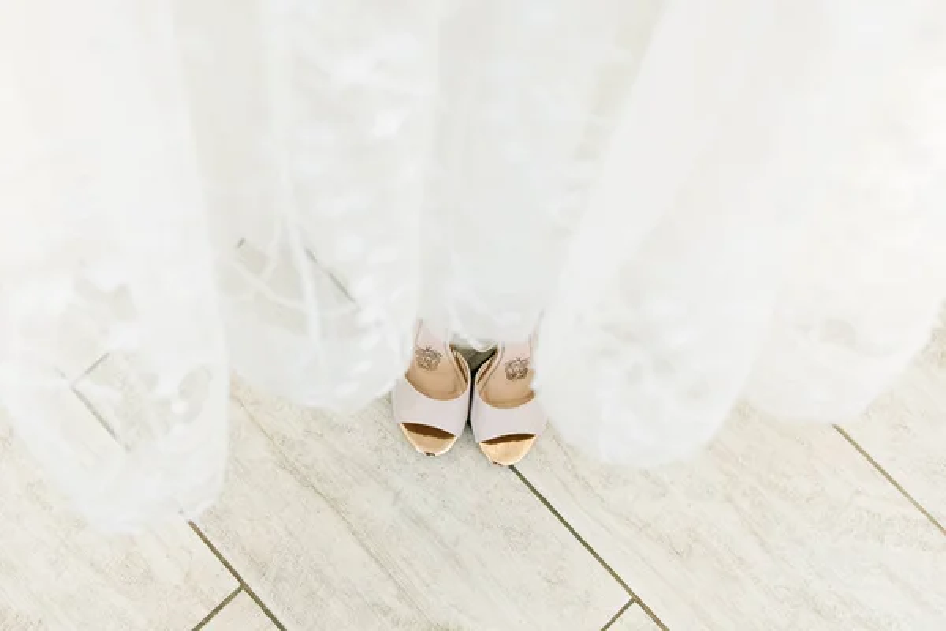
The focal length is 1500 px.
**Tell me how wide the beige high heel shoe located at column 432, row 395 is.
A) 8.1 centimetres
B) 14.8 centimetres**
A

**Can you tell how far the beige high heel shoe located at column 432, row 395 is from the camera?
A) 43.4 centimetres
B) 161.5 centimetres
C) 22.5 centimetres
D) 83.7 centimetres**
B

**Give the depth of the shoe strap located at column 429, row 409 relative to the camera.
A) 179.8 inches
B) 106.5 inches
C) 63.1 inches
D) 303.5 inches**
C

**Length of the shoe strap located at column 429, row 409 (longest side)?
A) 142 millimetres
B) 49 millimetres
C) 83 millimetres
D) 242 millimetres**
C

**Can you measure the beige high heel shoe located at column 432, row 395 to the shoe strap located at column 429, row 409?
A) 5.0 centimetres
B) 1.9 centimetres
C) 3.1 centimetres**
B

